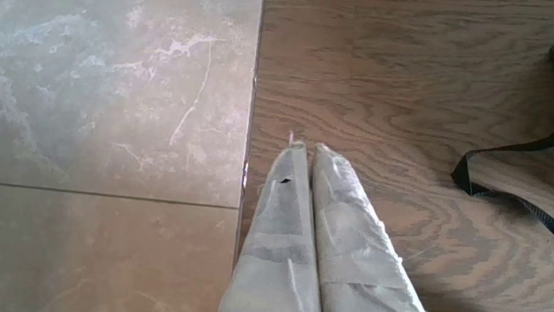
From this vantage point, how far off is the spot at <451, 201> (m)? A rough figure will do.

0.63 meters.

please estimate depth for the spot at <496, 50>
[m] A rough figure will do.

0.67 meters.

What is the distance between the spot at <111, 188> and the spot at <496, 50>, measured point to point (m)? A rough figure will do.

0.56 meters.

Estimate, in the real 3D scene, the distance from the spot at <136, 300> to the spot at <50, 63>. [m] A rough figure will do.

0.35 meters.

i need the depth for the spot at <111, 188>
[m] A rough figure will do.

0.61 meters.

